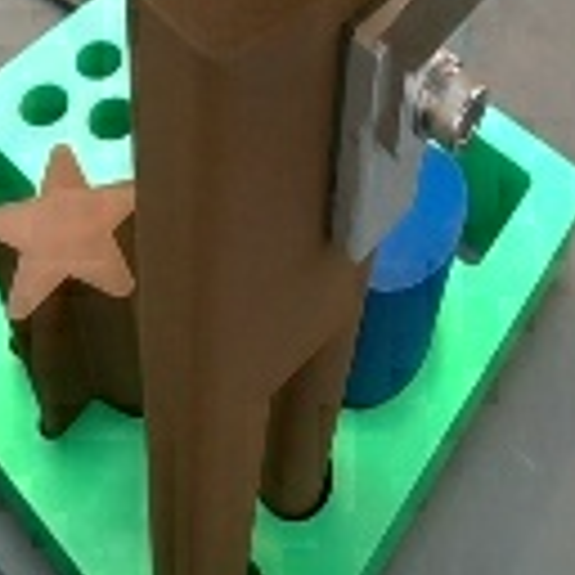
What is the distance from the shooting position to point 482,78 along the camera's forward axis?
409 mm

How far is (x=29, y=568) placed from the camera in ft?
0.862

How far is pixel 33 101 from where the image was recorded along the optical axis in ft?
1.016

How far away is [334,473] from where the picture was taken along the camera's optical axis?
23.4 centimetres

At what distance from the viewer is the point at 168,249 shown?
12.9cm

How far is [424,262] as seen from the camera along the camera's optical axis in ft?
0.707

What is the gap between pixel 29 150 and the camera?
29.0cm

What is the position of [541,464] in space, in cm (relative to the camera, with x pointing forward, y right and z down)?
(29.5, 10.6, 5.6)

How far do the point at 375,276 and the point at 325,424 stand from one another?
0.038m

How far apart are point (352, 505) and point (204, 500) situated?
82mm

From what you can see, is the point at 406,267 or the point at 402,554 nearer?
the point at 406,267

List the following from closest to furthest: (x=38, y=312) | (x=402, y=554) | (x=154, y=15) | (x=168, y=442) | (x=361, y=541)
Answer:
1. (x=154, y=15)
2. (x=168, y=442)
3. (x=38, y=312)
4. (x=361, y=541)
5. (x=402, y=554)

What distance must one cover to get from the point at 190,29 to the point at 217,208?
0.025 meters

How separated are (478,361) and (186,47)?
0.597 feet

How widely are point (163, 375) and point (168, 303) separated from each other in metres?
0.016

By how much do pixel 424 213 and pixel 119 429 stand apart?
0.115 meters

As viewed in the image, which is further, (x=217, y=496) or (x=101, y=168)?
(x=101, y=168)

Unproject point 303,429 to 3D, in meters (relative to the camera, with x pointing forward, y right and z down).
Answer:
(0.196, 0.004, 0.030)

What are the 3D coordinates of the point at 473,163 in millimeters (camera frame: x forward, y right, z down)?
(324, 85, -42)

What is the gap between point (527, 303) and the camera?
283mm

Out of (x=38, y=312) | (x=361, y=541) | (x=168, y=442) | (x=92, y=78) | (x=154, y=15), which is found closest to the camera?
(x=154, y=15)

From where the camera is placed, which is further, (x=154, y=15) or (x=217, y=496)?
(x=217, y=496)

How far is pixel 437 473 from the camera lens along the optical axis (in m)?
0.285
